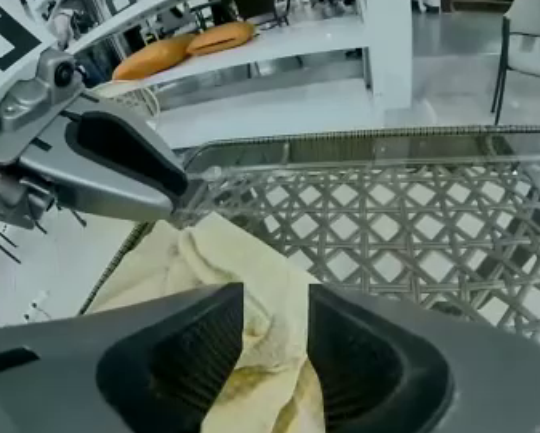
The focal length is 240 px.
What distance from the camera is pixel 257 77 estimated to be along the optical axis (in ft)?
5.313

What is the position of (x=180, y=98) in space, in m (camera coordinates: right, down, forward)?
(-0.819, -1.031, 1.928)

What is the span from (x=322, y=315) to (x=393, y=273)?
146mm

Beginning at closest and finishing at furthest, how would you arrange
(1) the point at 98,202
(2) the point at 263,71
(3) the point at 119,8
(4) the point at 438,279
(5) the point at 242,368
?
(1) the point at 98,202 < (5) the point at 242,368 < (4) the point at 438,279 < (3) the point at 119,8 < (2) the point at 263,71

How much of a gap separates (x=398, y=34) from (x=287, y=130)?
0.853 meters

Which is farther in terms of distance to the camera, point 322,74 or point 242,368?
point 322,74

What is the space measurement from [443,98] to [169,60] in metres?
1.786

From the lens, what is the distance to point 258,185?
0.326 m

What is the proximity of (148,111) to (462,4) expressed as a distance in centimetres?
405.5

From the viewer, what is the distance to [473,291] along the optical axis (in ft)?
0.554

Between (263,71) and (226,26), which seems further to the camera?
(263,71)

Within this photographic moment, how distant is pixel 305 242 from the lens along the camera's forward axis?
0.826ft

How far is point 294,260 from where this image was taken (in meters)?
0.242

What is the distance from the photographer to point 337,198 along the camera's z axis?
27.5 cm

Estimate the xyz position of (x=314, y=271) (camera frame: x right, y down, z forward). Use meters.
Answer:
(0.042, 0.053, 0.229)

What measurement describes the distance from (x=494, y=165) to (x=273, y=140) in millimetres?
305

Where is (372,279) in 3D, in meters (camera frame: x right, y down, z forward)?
(0.090, 0.058, 0.208)

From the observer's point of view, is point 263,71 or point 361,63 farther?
point 263,71

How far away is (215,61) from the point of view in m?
1.009

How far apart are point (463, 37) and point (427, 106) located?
3.894 feet

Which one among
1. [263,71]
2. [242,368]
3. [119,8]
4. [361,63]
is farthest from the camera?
[263,71]

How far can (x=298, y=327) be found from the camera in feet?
0.557

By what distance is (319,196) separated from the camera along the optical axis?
284 millimetres
